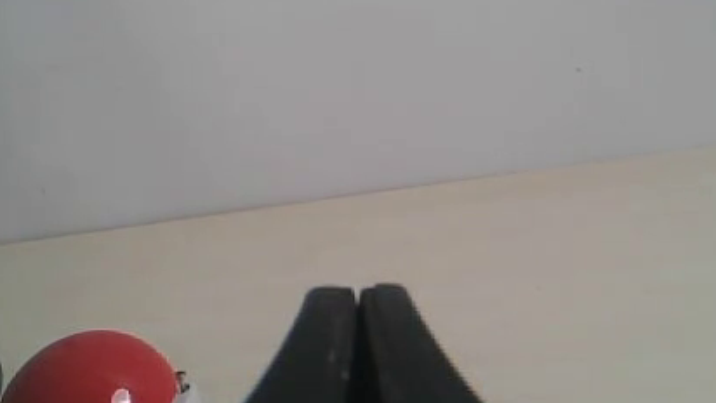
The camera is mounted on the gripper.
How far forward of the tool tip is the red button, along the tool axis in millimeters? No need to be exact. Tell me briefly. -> That'd be 238 millimetres.
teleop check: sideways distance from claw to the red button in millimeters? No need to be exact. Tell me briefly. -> Roughly 121 millimetres to the left.
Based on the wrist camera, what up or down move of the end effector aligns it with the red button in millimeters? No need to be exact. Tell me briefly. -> Jog 196 millimetres down.
